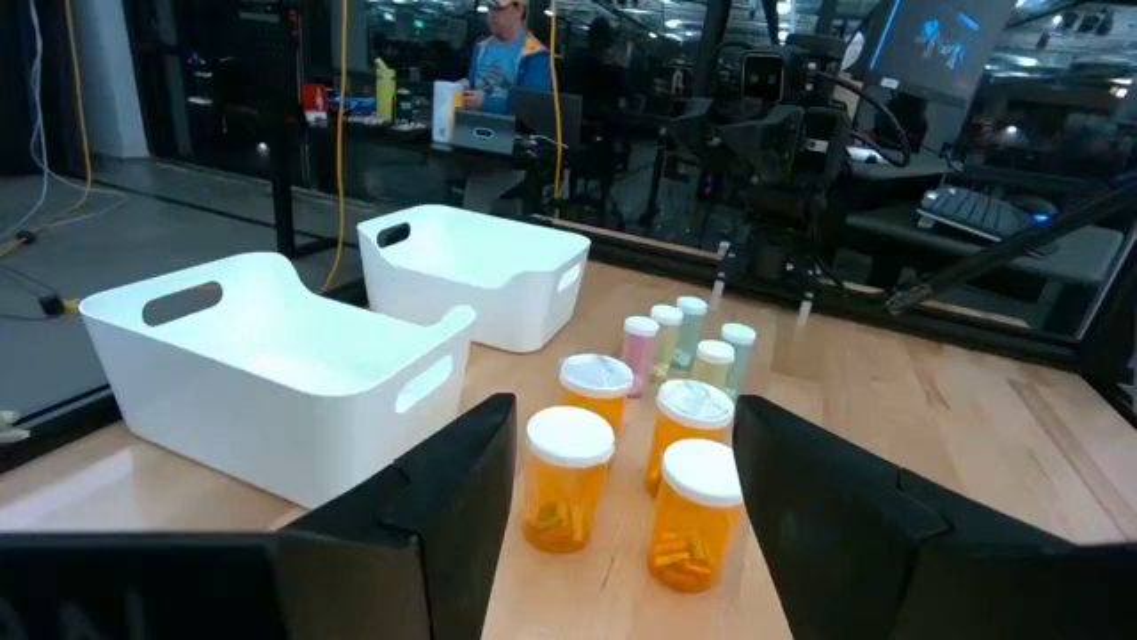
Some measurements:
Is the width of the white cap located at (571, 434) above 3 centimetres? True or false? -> True.
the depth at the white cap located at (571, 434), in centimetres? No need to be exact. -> 30 centimetres.
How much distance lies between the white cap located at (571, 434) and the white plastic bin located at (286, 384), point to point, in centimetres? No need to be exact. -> 14 centimetres.
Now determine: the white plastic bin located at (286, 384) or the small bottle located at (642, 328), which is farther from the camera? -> The small bottle.
